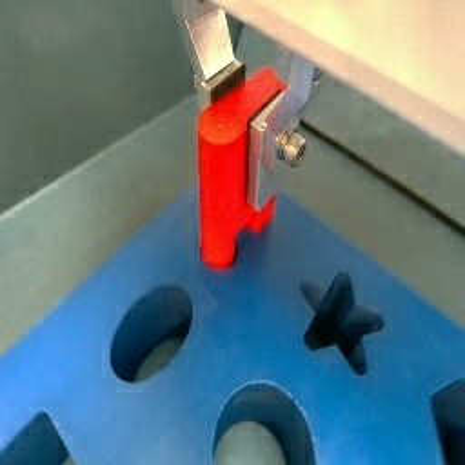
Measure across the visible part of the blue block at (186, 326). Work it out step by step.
Physical size ≈ 21.8 cm
Edge pixels: (37, 326), (455, 326)
Size in the image = 455 − 37 = 418 px
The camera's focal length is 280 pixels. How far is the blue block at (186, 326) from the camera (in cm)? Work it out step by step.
Depth = focal length × physical size ÷ size in the image = 280 × 21.8 ÷ 418 = 14.6 cm
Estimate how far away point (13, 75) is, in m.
0.22
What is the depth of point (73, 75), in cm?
24.6
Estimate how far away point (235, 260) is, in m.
0.17
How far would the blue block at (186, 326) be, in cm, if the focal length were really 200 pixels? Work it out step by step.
Depth = focal length × physical size ÷ size in the image = 200 × 21.8 ÷ 418 = 10.4 cm
